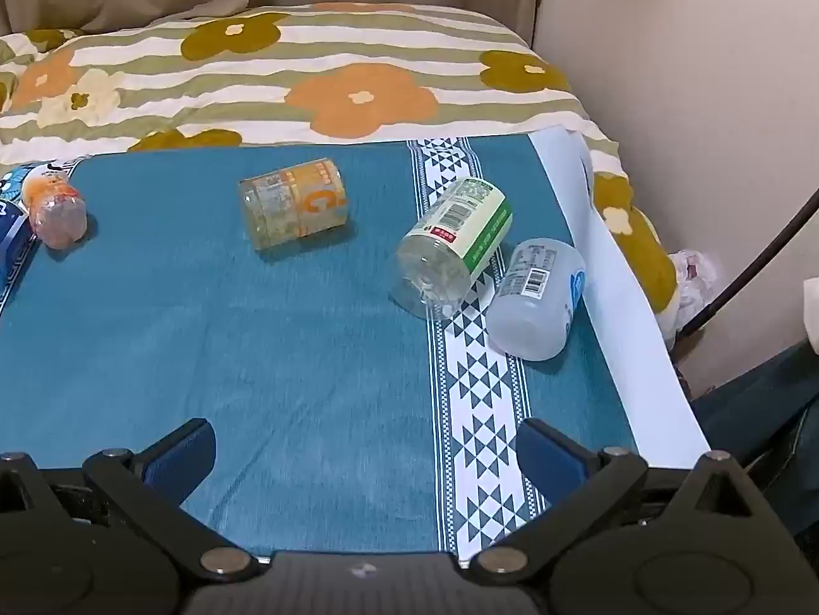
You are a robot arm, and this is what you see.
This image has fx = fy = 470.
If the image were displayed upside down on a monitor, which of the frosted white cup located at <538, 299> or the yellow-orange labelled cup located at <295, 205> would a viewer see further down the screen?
the yellow-orange labelled cup
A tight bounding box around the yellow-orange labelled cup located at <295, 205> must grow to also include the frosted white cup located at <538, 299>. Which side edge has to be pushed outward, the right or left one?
right
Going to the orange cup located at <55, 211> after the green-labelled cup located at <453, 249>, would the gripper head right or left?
left
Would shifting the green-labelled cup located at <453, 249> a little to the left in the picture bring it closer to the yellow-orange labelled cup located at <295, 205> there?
yes
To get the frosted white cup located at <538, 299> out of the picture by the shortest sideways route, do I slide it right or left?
right
